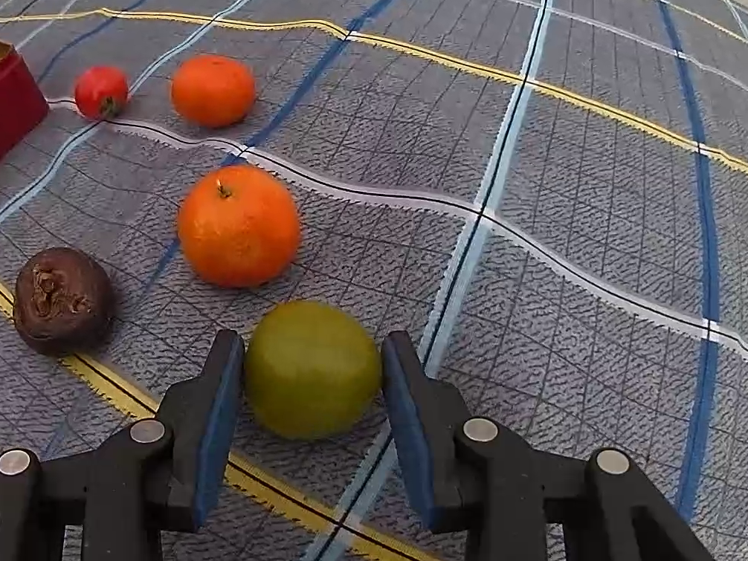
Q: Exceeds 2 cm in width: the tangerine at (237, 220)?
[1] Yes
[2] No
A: [1] Yes
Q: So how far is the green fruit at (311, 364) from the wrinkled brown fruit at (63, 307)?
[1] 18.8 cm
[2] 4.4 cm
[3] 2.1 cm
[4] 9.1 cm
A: [4] 9.1 cm
